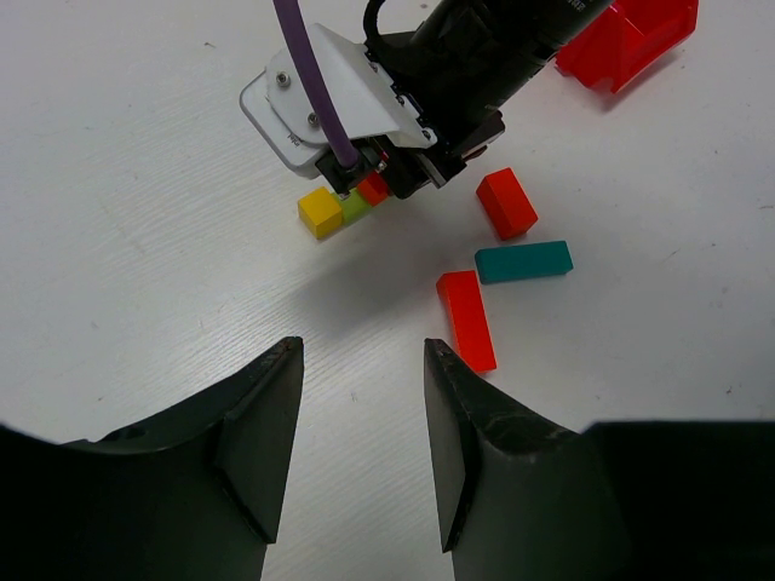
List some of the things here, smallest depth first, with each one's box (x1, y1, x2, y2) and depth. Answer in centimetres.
1. red rectangular block: [437, 271, 496, 373], 34.9 cm
2. green block: [333, 189, 372, 224], 37.1 cm
3. red rectangular block: [476, 168, 538, 240], 37.8 cm
4. green block: [475, 241, 573, 284], 37.8 cm
5. red plastic container: [556, 0, 699, 93], 40.1 cm

